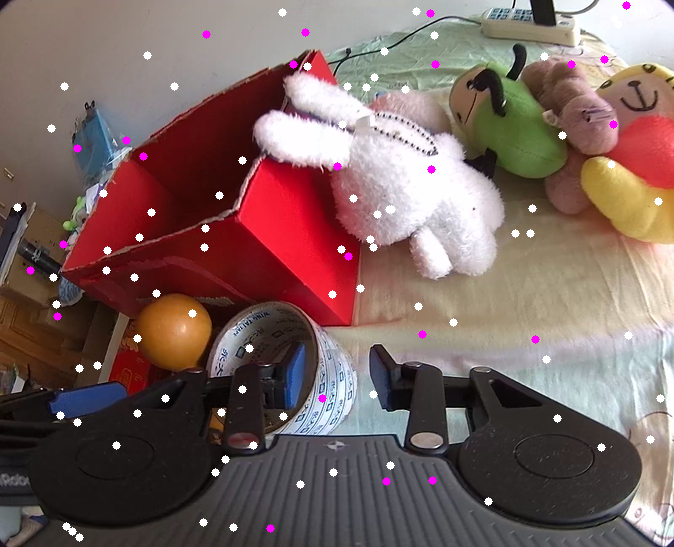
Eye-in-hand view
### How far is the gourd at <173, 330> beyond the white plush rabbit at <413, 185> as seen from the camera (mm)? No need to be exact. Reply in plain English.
The depth offset of the gourd at <173, 330> relative to the white plush rabbit at <413, 185> is 28 millimetres.

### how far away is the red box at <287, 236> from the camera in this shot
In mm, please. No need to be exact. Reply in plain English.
Measured from the camera, the red box at <287, 236> is 164 millimetres away.

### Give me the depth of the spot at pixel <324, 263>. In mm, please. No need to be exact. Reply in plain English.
The camera's distance to the spot at pixel <324, 263> comes out to 200 millimetres.

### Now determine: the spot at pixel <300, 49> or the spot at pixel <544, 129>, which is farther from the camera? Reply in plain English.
Of the spot at pixel <300, 49> and the spot at pixel <544, 129>, the more distant from the viewpoint is the spot at pixel <300, 49>.

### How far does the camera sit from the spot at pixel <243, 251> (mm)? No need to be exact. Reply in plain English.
The estimated depth of the spot at pixel <243, 251> from the camera is 152 millimetres.

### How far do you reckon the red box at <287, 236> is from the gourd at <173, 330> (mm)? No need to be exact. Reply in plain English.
Going straight from the red box at <287, 236> to the gourd at <173, 330> covers 103 millimetres.

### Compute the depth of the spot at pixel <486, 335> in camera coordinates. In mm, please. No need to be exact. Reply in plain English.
Measured from the camera, the spot at pixel <486, 335> is 191 millimetres away.

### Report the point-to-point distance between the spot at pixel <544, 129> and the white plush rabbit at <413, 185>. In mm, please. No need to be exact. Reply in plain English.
From the spot at pixel <544, 129> to the white plush rabbit at <413, 185> it is 113 millimetres.

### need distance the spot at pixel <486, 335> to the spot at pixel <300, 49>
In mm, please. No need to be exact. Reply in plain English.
The vector from the spot at pixel <486, 335> to the spot at pixel <300, 49> has a length of 693 millimetres.

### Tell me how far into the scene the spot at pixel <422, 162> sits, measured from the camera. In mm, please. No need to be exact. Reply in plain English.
Looking through the camera, the spot at pixel <422, 162> is about 156 millimetres away.

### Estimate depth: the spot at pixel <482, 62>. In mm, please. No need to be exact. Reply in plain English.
The camera's distance to the spot at pixel <482, 62> comes out to 340 millimetres.

